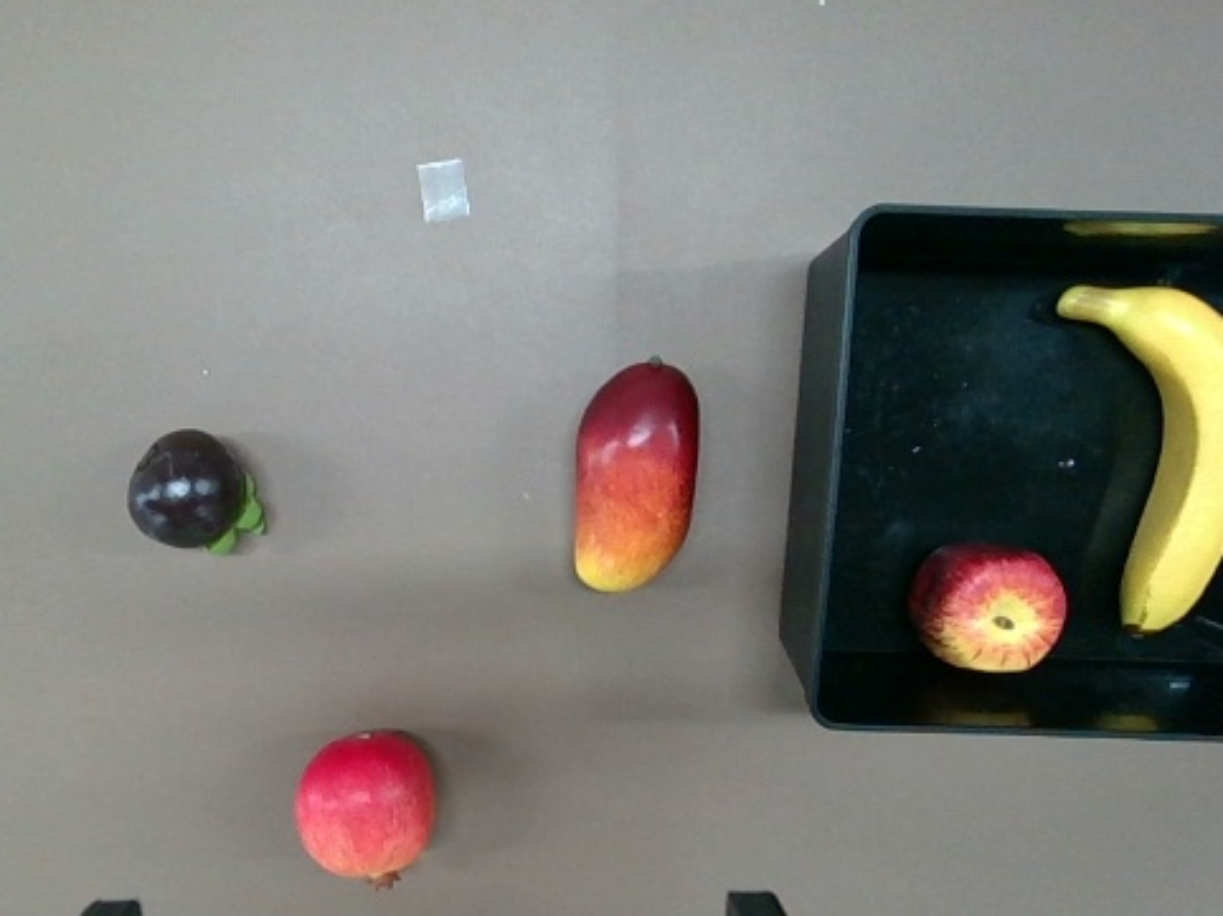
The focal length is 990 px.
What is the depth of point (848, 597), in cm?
55.5
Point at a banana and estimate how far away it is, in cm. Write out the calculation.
Pixel: (1196, 359)
Endpoints: (1146, 287), (1207, 586)
Apparent span = sqrt((1207 - 1146)^2 + (586 - 287)^2) = 305 px
Physical span ≈ 16.0 cm
Distance from the camera = focal length * physical span / apparent span = 990 * 16.0 / 305 = 51.9 cm
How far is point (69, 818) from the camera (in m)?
0.593
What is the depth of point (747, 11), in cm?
49.6
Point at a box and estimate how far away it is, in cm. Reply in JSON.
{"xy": [965, 414], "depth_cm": 53.4}
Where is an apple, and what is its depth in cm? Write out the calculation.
Pixel: (988, 605)
Endpoints: (988, 544), (988, 671)
Apparent span = 671 - 544 = 127 px
Physical span ≈ 6.5 cm
Distance from the camera = focal length * physical span / apparent span = 990 * 6.5 / 127 = 50.7 cm
